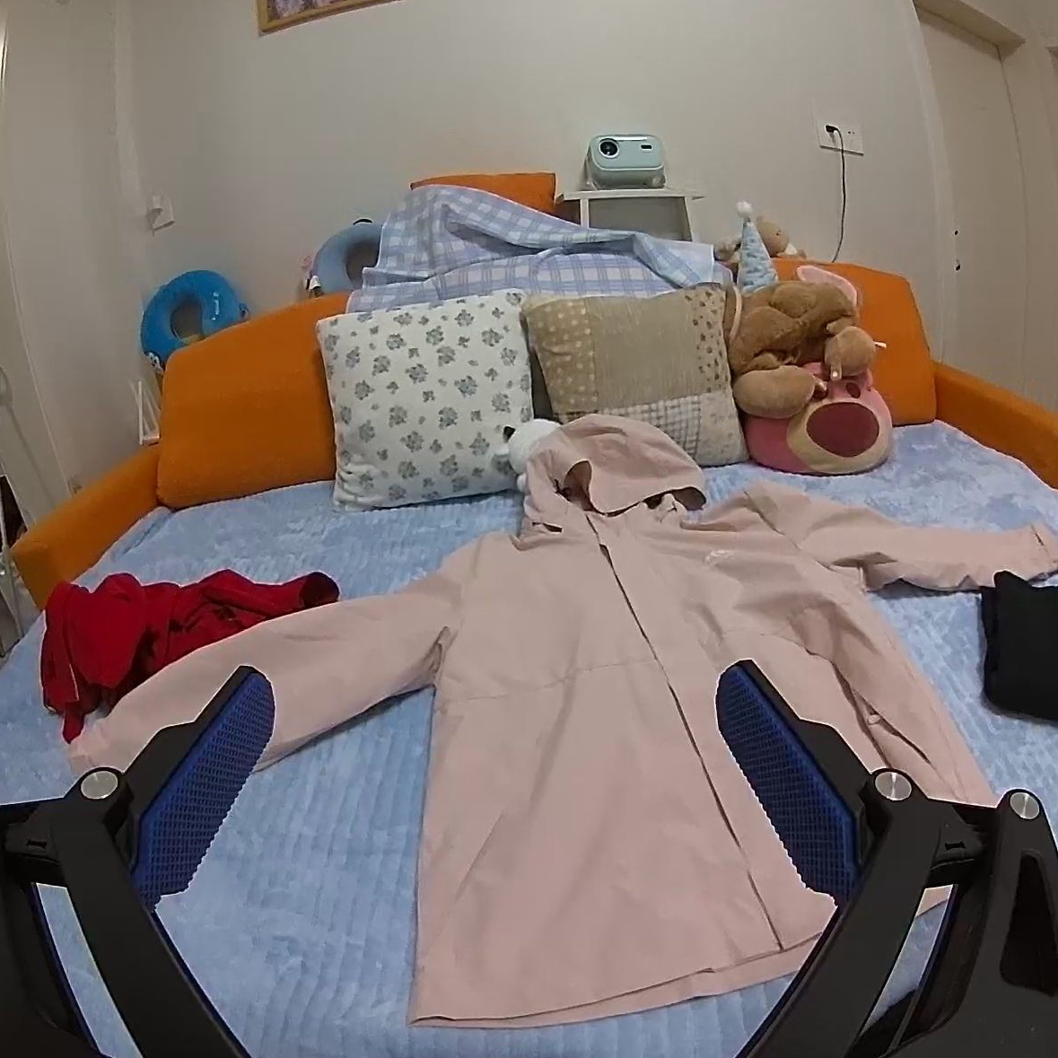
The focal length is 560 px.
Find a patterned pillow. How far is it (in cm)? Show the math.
Pixel: (432, 380)
Opposite edges: (332, 410), (530, 390)
Apparent span = sqrt((530 - 332)^2 + (410 - 390)^2) = 199 px
Physical span: about 36.9 cm
Distance from the camera = focal length * physical span / apparent span = 560 * 36.9 / 199 = 103.8 cm
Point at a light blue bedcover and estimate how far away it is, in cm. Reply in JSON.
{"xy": [292, 927], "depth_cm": 31.7}
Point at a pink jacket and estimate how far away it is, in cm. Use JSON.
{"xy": [607, 867], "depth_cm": 30.6}
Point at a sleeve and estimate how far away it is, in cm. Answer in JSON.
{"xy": [337, 660], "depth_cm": 55.1}
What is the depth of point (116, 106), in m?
1.06
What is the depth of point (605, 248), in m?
1.06
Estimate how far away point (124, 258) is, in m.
1.26
